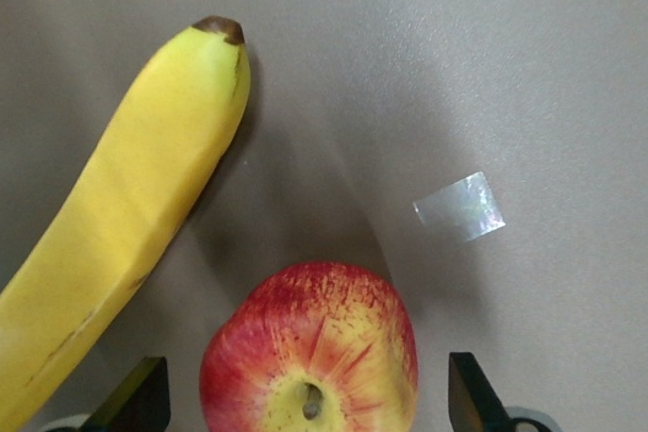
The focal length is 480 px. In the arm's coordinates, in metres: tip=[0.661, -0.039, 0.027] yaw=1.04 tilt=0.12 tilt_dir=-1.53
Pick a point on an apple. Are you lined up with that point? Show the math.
Apple: pixel (308, 376)
Spot straight below the gripper: (311, 365)
Gap right in the picture ~ 0.004 m
Gap up in the picture ~ 0.011 m (measured in the arm's xy plane; from this camera angle, the point appears below the landing spot)
Picture right, in the arm's axes = (cos(yaw), sin(yaw)) = (cos(1.04), sin(1.04)) = (0.506, 0.862)
Picture up, in the arm's axes = (-sin(yaw), cos(yaw)) = (-0.862, 0.506)
Move = gap right * picture right + gap up * picture up = 0.004 * (0.506, 0.862) + 0.011 * (-0.862, 0.506) = (-0.007, 0.009) m
Target = tip + move = (0.661, -0.039) + (-0.007, 0.009) = (0.654, -0.030) m
Distance to move = sqrt((-0.007)**2 + 0.009**2) = 0.011 m
Lined up (within 0.02 m)? 0.011 < 0.02, so yes
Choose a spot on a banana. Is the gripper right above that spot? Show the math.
Banana: pixel (167, 136)
Spot straight below the gripper: (311, 365)
Gap right in the picture ~ -0.045 m
Gap up in the picture ~ 0.080 m
Picture right, in the arm's axes = (cos(yaw), sin(yaw)) = (cos(1.04), sin(1.04)) = (0.506, 0.862)
Picture up, in the arm's axes = (-sin(yaw), cos(yaw)) = (-0.862, 0.506)
Move = gap right * picture right + gap up * picture up = -0.045 * (0.506, 0.862) + 0.080 * (-0.862, 0.506) = (-0.092, 0.002) m
Target = tip + move = (0.661, -0.039) + (-0.092, 0.002) = (0.569, -0.037) m
Distance to move = sqrt((-0.092)**2 + 0.002**2) = 0.092 m
Lined up (within 0.02 m)? 0.092 >= 0.02, so no
